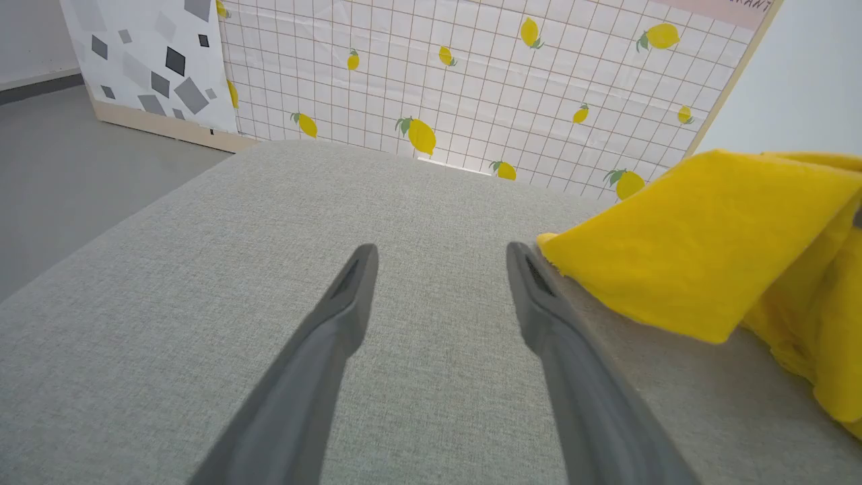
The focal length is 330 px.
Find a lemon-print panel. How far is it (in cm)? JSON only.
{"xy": [471, 87], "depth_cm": 82.3}
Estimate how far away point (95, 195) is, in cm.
81.5
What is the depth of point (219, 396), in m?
0.168
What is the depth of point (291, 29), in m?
0.820
